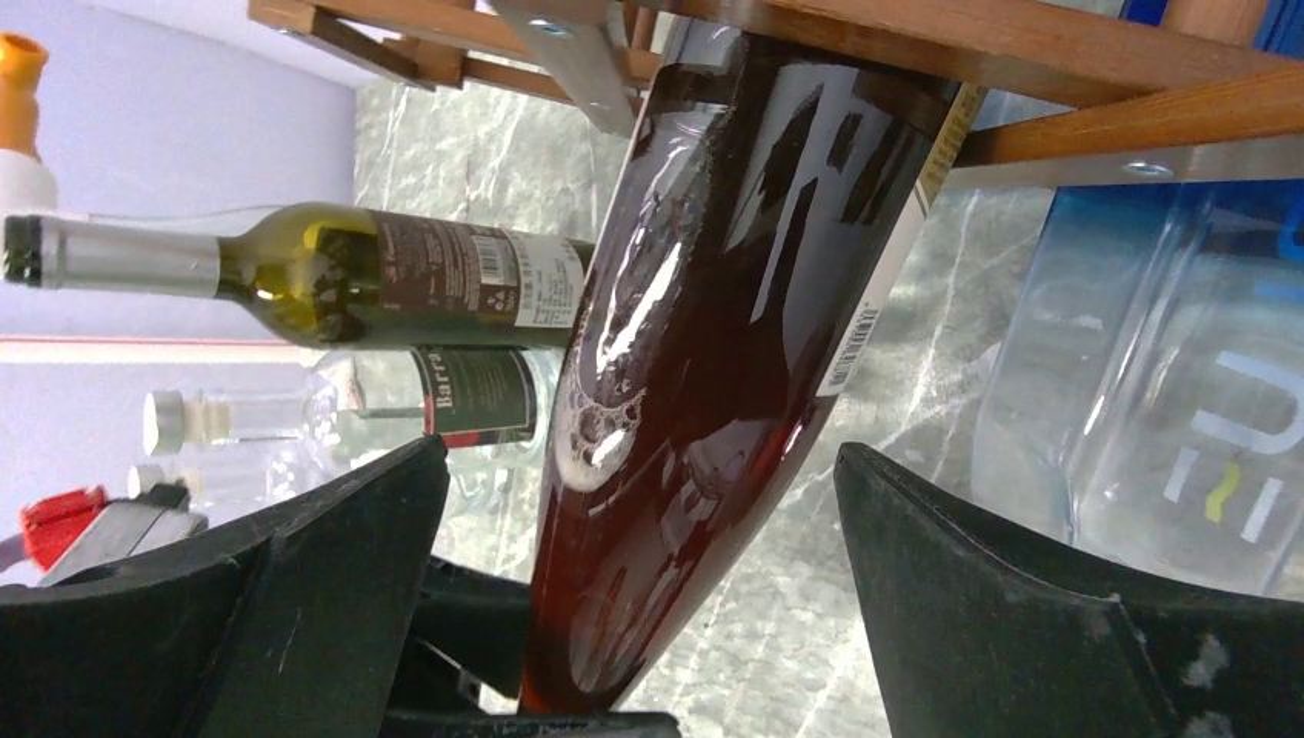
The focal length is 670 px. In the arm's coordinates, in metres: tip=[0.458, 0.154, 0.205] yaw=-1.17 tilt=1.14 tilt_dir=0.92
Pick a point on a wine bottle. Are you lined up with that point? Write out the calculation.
Wine bottle: pixel (355, 277)
Going straight down, the gripper lands at: (705, 444)
Gap right in the image ≈ -0.220 m
Gap up in the image ≈ 0.067 m
Image right, in the arm's axes = (cos(yaw), sin(yaw)) = (cos(-1.17), sin(-1.17)) = (0.390, -0.921)
Image up, in the arm's axes = (-sin(yaw), cos(yaw)) = (0.921, 0.390)
Move = gap right × image right + gap up × image up = -0.220 × (0.390, -0.921) + 0.067 × (0.921, 0.390) = (-0.024, 0.229) m
New position = tip + move = (0.458, 0.154) + (-0.024, 0.229) = (0.434, 0.383) m
Distance to move = √((-0.024)² + 0.229²) = 0.230 m
Lined up (within 0.02 m)? 0.230 ≥ 0.02, so no
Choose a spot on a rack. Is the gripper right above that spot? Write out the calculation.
Rack: pixel (1187, 100)
Going straight down, the gripper lands at: (705, 444)
Gap right in the image ≈ 0.096 m
Gap up in the image ≈ 0.055 m
Image right, in the arm's axes = (cos(yaw), sin(yaw)) = (cos(-1.17), sin(-1.17)) = (0.390, -0.921)
Image up, in the arm's axes = (-sin(yaw), cos(yaw)) = (0.921, 0.390)
Move = gap right × image right + gap up × image up = 0.096 × (0.390, -0.921) + 0.055 × (0.921, 0.390) = (0.088, -0.067) m
New position = tip + move = (0.458, 0.154) + (0.088, -0.067) = (0.546, 0.087) m
Distance to move = √(0.088² + (-0.067)²) = 0.111 m
Lined up (within 0.02 m)? 0.111 ≥ 0.02, so no
